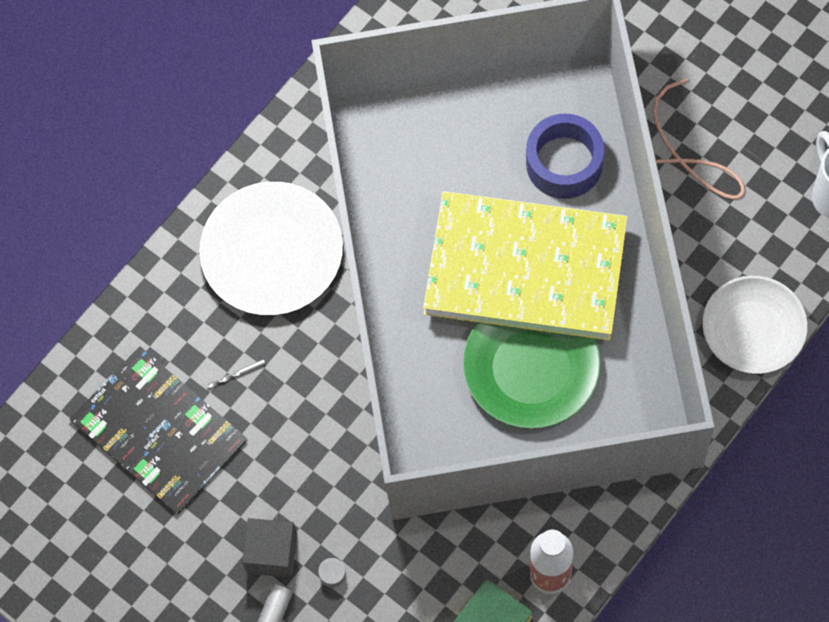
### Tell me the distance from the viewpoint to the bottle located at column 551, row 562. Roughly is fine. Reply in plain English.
Depth: 9ft.

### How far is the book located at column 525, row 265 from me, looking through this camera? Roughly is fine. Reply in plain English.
Maybe 10ft.

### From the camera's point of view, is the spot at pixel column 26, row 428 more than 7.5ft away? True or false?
True

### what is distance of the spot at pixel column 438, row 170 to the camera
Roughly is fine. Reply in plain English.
Roughly 10ft.

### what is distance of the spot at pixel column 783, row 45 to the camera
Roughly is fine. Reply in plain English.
The camera is 10ft from the spot at pixel column 783, row 45.

